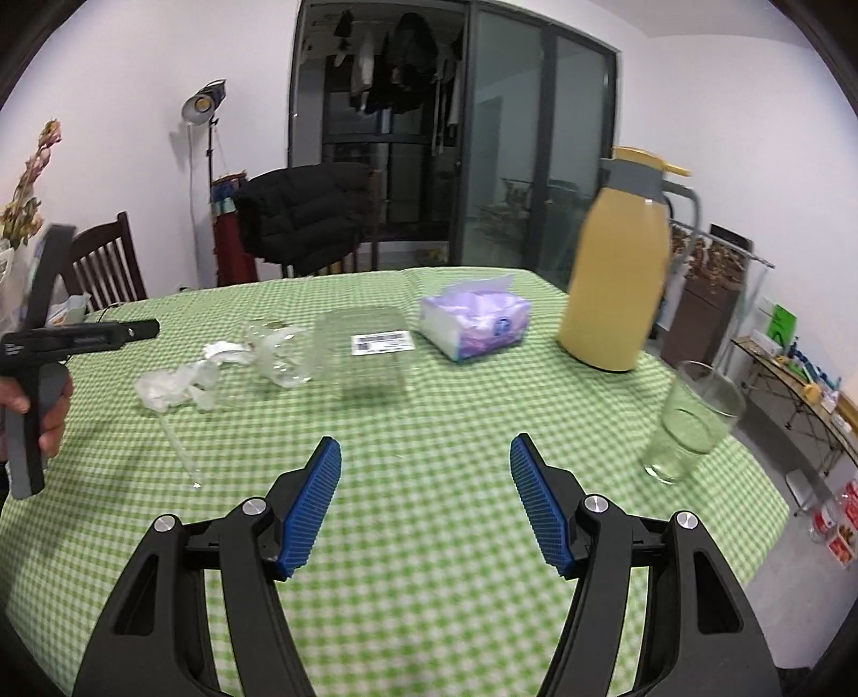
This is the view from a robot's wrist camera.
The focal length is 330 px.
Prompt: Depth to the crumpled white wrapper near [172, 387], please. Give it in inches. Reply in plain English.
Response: From the viewpoint of this photo, the crumpled white wrapper near [172, 387] is 12.0 in away.

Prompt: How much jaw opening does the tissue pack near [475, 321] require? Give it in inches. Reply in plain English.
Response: To grasp the tissue pack near [475, 321], the gripper must open about 4.0 in.

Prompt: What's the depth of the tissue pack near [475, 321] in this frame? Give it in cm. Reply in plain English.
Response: The distance between the lens and the tissue pack near [475, 321] is 39.7 cm.

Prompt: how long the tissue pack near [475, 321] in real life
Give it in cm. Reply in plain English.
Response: A ruler laid along the tissue pack near [475, 321] would read about 15.1 cm.

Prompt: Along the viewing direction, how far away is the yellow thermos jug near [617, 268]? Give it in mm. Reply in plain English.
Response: The distance from the camera to the yellow thermos jug near [617, 268] is 358 mm.

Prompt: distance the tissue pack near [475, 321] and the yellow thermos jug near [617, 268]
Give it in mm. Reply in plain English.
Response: A string stretched from the tissue pack near [475, 321] to the yellow thermos jug near [617, 268] would measure 199 mm.

